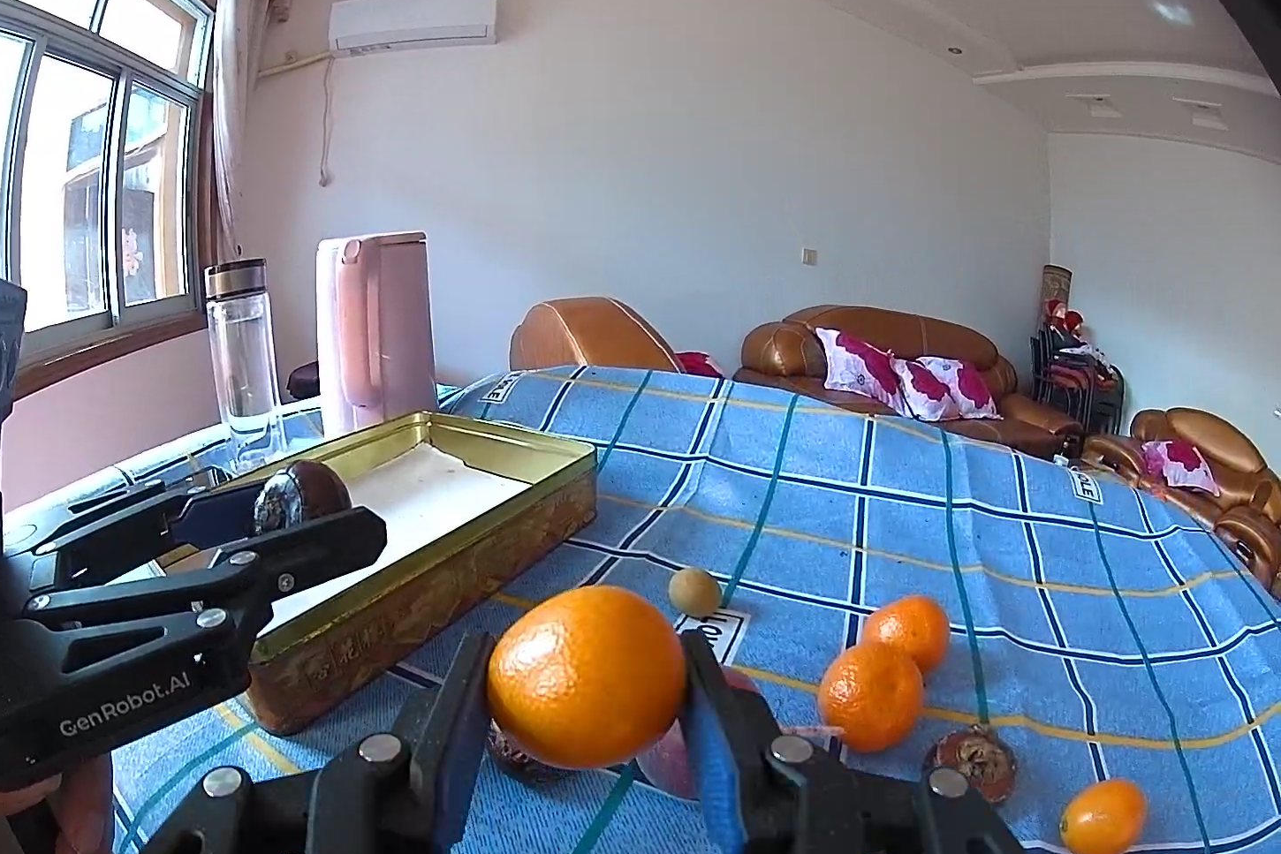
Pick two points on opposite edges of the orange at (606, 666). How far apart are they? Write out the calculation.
Physical span ≈ 3.8 cm
Endpoints: (505, 732), (672, 625)
Span in pixels = √((672 - 505)² + (732 - 625)²) = 198 px
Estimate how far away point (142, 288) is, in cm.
154.2
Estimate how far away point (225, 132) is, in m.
1.481
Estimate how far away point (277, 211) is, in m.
2.034
